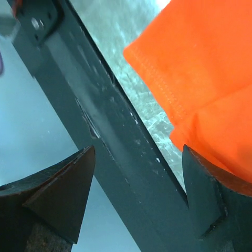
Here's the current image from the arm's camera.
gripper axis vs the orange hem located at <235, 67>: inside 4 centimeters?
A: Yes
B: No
B: No
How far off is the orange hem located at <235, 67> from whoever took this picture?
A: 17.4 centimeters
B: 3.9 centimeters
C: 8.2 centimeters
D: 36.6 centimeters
A: 17.4 centimeters
